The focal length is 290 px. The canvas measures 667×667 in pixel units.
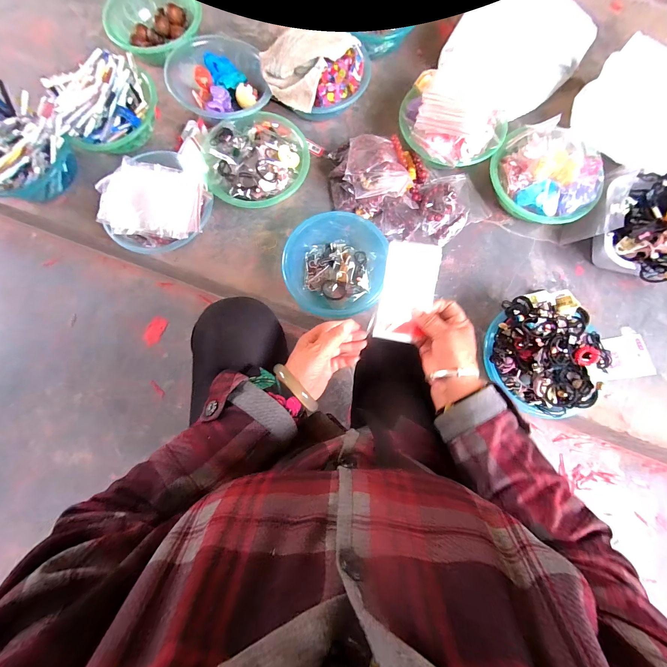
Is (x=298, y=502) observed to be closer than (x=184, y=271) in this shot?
Yes

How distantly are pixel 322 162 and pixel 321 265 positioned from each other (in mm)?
273

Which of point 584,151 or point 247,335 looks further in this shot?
point 584,151

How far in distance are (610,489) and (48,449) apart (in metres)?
1.506

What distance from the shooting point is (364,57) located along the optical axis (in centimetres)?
67.1

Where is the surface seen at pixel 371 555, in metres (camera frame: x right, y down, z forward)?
(0.024, 0.138, 0.183)

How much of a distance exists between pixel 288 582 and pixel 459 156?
76.6cm

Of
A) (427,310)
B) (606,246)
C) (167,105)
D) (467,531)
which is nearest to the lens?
(467,531)

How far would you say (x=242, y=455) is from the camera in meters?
0.306

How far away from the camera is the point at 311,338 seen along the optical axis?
0.376 meters

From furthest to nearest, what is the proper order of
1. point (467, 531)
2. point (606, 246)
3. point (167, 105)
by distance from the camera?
point (167, 105)
point (606, 246)
point (467, 531)

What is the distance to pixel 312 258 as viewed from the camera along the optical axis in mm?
657

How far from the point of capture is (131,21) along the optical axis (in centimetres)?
75.6

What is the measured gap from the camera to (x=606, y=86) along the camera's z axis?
0.687 m

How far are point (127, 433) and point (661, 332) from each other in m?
1.310

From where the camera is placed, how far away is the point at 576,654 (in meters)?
0.137

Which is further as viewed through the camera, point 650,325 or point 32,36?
point 32,36

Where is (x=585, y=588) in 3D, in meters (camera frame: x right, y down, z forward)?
(0.141, 0.142, 0.164)

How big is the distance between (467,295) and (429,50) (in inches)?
25.84

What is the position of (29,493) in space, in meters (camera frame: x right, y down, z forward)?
(-0.820, 0.431, 0.792)

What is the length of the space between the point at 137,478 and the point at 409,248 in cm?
39.4

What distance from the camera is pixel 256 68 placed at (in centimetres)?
72.6

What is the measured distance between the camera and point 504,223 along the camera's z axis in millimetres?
702
